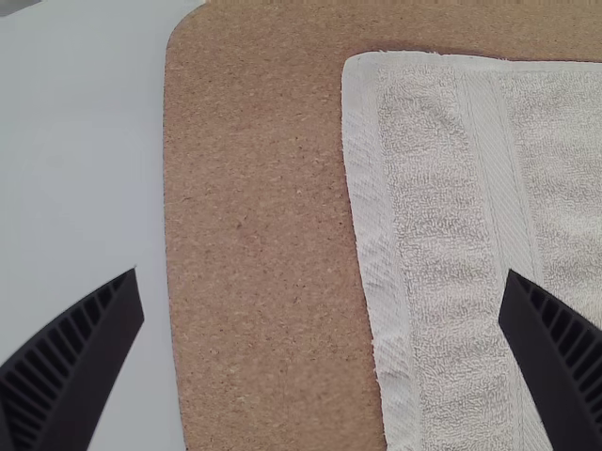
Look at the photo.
**Figure out whether the surface at x=44, y=419 or the surface at x=509, y=116 is nearer the camera.**
the surface at x=44, y=419

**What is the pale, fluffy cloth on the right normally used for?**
It is normally used for drying or wiping things.

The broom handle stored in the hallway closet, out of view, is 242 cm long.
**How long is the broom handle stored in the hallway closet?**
The broom handle is 242 cm long.

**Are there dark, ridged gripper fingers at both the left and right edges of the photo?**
Yes, a dark, ridged finger shows at each side.

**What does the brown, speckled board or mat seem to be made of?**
Cork or a cork-like material

**In this image, which is closer: the surface at x=239, y=314 or the surface at x=37, y=57?**
the surface at x=239, y=314

